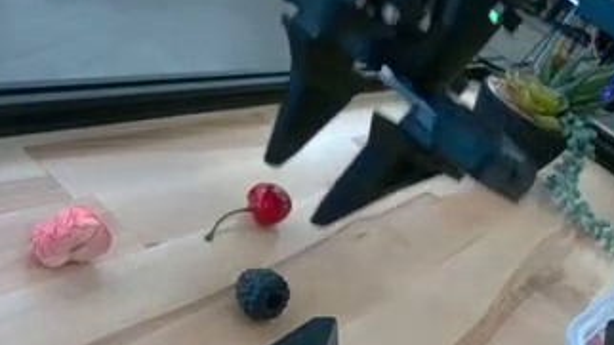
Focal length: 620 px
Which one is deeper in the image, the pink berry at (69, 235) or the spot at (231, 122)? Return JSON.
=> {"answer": "spot at (231, 122)"}
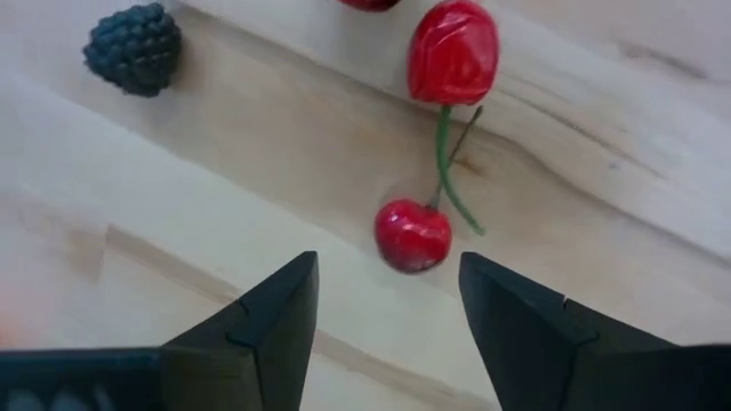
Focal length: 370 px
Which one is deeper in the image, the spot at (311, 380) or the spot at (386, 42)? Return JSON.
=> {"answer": "spot at (311, 380)"}
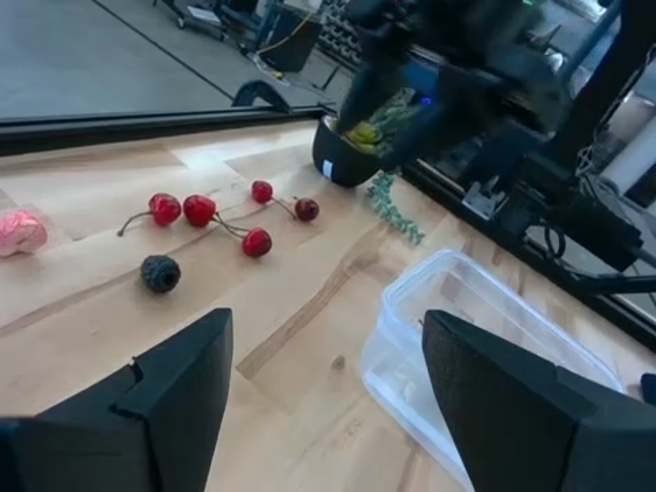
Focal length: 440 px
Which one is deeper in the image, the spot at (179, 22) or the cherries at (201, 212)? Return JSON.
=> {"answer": "spot at (179, 22)"}
